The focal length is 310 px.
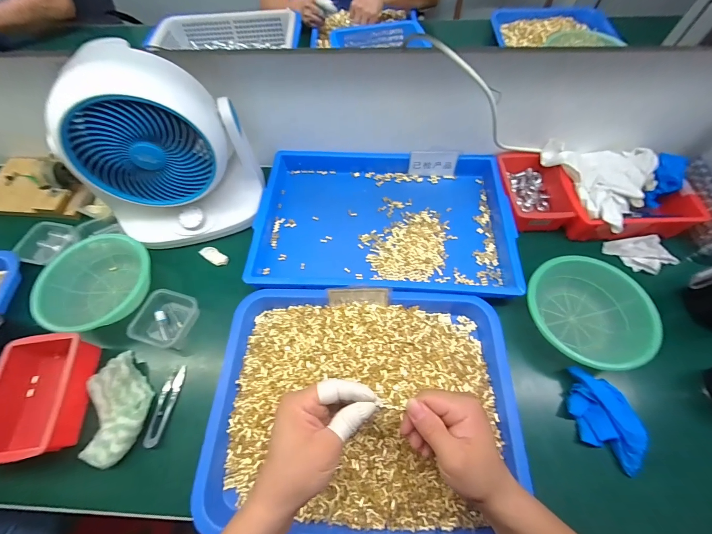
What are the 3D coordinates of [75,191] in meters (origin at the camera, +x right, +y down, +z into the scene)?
(-0.544, -0.146, 0.597)

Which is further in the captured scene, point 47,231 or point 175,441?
point 47,231

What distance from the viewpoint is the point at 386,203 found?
1.913 feet

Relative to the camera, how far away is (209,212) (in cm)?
53.8

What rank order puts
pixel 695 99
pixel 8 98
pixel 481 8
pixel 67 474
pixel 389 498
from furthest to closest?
pixel 481 8, pixel 8 98, pixel 695 99, pixel 67 474, pixel 389 498

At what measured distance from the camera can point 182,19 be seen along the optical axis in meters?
0.719

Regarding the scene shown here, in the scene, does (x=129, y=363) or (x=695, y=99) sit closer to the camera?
(x=129, y=363)

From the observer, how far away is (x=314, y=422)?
0.291 metres

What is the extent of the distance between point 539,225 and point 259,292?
0.477m

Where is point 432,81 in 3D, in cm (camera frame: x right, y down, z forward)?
(11.9, -29.0, 48.3)

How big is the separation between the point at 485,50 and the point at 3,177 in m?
1.089

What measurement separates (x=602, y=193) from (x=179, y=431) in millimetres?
734

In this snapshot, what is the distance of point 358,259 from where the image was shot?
0.527 m

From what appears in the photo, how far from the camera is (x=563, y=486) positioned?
1.226 feet

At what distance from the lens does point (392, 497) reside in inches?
13.75

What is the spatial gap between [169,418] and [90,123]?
39.1 cm

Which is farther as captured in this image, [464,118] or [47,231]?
[47,231]

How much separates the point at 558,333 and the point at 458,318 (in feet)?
0.492

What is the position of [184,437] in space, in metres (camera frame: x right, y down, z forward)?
(-0.237, 0.237, 0.427)

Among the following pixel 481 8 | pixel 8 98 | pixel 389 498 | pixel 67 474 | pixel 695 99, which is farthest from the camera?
pixel 481 8

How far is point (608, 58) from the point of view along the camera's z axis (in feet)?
1.993

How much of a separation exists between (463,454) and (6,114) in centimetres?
101.6

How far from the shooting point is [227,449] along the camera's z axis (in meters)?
0.393
